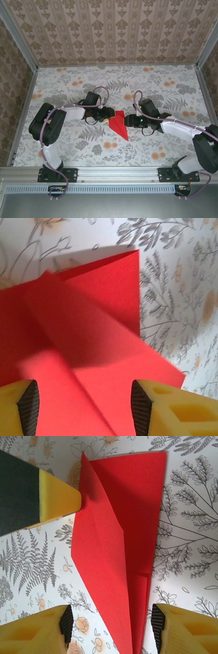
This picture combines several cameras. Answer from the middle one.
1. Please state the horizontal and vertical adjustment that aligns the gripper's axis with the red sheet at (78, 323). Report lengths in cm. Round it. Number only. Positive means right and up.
0, 2
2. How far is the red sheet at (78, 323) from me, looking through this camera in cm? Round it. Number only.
10
